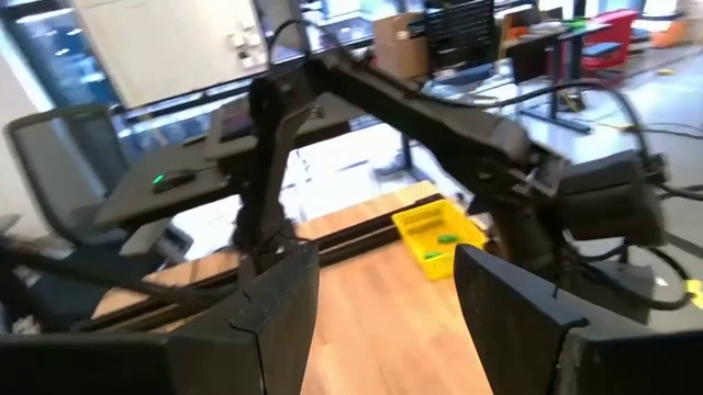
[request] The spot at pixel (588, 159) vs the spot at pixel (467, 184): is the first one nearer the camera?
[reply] No
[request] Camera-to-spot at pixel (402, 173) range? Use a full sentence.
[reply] The estimated depth of the spot at pixel (402, 173) from the camera is 9.1 feet.
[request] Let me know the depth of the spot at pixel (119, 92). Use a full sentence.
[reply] In camera coordinates, the spot at pixel (119, 92) has a depth of 8.8 feet.
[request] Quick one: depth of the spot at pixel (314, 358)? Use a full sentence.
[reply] The spot at pixel (314, 358) has a depth from the camera of 1.7 feet.
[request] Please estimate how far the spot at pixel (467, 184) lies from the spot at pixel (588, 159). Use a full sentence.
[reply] The distance separating the spot at pixel (467, 184) and the spot at pixel (588, 159) is roughly 8.5 feet.
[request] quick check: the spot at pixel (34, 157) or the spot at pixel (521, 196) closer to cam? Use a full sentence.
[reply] Comparing how far the spot at pixel (34, 157) and the spot at pixel (521, 196) are from the camera, the nearer is the spot at pixel (521, 196).
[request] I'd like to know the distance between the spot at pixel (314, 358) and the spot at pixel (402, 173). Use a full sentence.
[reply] Taking depth into account, the spot at pixel (314, 358) and the spot at pixel (402, 173) are 7.7 feet apart.
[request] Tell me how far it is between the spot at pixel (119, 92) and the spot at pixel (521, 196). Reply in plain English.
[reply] Straight-line distance, the spot at pixel (119, 92) to the spot at pixel (521, 196): 10.4 feet.
